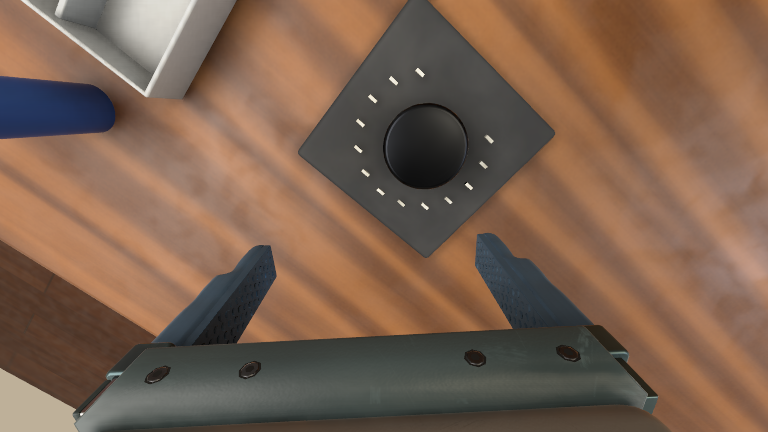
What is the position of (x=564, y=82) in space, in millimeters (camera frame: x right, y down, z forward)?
(119, -88, 194)

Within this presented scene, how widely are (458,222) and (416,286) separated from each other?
69 millimetres

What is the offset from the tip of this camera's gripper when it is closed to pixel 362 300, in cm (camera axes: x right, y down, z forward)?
(-1.4, 5.3, 9.7)

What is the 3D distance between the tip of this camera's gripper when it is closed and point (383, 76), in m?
0.117

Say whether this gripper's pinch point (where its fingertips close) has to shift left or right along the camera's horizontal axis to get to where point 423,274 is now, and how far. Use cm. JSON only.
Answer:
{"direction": "right", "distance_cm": 3.8}

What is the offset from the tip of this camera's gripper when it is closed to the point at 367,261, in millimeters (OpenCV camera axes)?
(-9, 16, 84)

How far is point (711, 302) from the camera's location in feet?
0.791

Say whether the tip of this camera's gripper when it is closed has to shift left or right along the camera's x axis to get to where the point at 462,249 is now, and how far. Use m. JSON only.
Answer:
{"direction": "right", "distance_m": 0.069}

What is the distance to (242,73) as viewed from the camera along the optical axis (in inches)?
8.01

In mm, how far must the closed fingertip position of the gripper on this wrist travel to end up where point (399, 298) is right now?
109

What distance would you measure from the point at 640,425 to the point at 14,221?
41.5 centimetres

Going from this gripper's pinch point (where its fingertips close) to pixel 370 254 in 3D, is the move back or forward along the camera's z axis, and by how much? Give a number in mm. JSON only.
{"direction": "forward", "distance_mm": 82}

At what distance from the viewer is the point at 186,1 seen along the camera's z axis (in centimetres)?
18.8

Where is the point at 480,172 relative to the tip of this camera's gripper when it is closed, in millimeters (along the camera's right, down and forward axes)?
(74, -53, 48)

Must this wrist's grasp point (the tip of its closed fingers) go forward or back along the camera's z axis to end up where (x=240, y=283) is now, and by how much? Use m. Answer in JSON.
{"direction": "back", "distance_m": 0.038}

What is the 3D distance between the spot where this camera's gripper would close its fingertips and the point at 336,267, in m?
0.097

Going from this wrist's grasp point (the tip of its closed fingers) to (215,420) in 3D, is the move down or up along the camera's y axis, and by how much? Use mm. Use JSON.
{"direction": "down", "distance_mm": 18}

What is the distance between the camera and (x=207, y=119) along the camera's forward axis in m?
0.215

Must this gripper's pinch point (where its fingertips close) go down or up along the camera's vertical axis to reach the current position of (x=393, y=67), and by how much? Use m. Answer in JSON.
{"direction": "up", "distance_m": 0.118}

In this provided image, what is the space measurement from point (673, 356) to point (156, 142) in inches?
18.39
